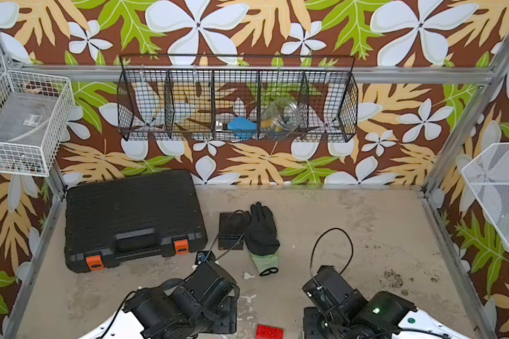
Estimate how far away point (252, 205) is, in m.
1.165
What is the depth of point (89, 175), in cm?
123.3
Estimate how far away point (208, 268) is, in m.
0.579
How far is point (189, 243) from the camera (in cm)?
101.7
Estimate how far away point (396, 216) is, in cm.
116.1
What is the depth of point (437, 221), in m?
1.211
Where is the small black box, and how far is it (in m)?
(232, 231), 1.061 m
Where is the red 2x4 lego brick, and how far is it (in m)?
(263, 333), 0.908 m
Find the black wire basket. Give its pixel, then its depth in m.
(169, 98), 0.985 m
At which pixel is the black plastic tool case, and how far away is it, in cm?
(139, 216), 108.5 cm
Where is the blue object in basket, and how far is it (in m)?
(245, 129), 0.951 m
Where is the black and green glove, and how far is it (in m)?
(262, 242), 1.079 m
